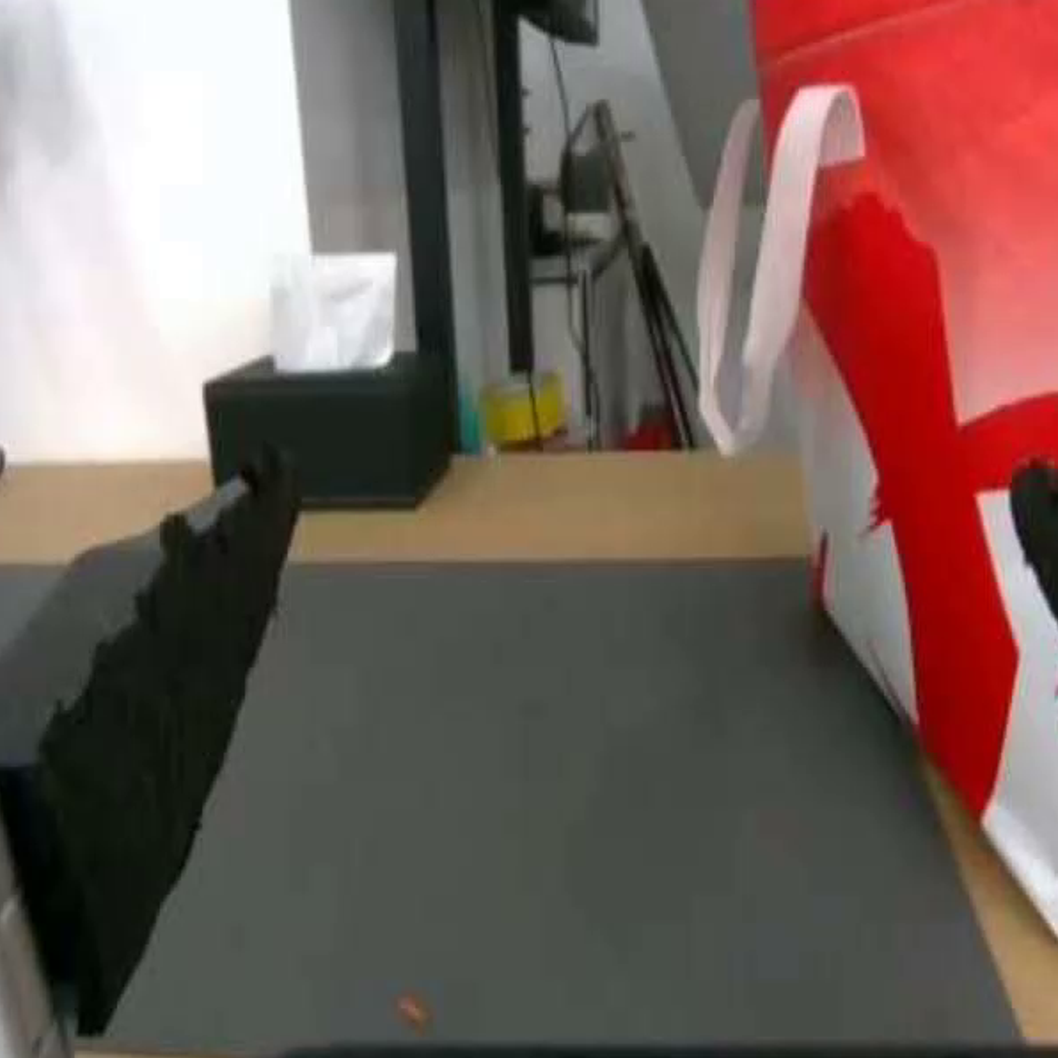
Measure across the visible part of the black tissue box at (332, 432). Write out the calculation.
Real size ≈ 22.3 cm
Opposite edges: (210, 439), (450, 427)
Size in pixels = √((450 − 210)² + (439 − 427)²) = 240 px
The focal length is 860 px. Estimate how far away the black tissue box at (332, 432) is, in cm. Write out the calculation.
Depth = focal length × real size ÷ size in pixels = 860 × 22.3 ÷ 240 = 79.9 cm
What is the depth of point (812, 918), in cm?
34.5
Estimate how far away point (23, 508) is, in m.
0.86
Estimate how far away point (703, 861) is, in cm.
37.6
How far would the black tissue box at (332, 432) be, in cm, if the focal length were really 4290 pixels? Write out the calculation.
Depth = focal length × real size ÷ size in pixels = 4290 × 22.3 ÷ 240 = 398.6 cm
